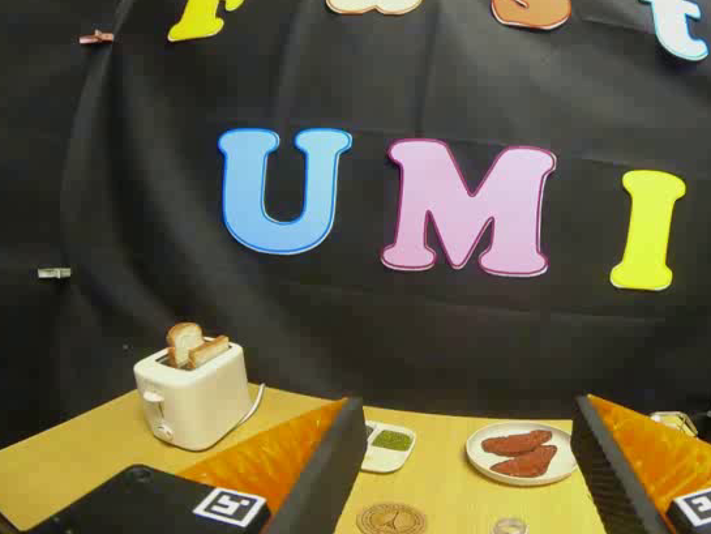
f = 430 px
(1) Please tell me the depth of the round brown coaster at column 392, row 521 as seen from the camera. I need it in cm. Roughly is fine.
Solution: I'd estimate 47 cm.
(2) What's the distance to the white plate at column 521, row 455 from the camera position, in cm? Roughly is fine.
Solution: It's about 60 cm away.
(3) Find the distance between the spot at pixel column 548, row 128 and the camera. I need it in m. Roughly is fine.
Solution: I'd estimate 0.79 m.
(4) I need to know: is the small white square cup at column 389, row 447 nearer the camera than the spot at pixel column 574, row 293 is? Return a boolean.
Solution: True
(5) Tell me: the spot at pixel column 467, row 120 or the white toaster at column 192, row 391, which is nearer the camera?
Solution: The white toaster at column 192, row 391, it seems.
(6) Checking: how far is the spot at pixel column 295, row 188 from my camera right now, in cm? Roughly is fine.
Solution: Close to 92 cm.
